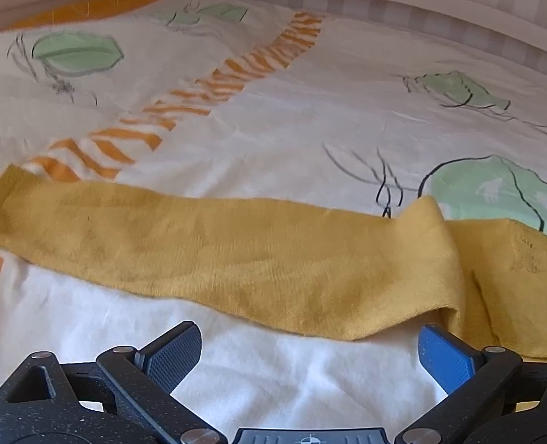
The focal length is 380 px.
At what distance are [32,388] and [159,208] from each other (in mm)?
198

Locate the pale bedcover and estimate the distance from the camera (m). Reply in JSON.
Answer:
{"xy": [264, 118], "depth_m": 0.430}

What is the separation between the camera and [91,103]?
0.413 m

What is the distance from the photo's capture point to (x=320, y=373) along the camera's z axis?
169 millimetres

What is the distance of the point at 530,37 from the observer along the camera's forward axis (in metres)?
0.777

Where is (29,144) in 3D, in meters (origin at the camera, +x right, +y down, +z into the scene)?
(-0.236, -0.076, 0.300)

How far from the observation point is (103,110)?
407 mm

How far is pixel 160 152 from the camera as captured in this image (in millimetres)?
330

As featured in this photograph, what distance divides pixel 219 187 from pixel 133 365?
220 millimetres

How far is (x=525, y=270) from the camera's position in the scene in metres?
0.242

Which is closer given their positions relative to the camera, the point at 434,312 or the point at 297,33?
the point at 434,312

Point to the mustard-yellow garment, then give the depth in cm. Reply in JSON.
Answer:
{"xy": [214, 253], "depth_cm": 23.2}

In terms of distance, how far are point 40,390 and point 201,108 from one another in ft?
1.321

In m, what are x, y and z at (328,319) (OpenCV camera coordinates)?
(0.029, 0.052, 0.194)

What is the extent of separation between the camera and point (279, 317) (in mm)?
192

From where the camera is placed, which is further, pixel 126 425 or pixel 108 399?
pixel 108 399

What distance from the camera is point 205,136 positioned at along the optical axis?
0.365 m

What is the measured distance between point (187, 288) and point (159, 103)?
33.2 cm

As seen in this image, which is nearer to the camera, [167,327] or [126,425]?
[126,425]
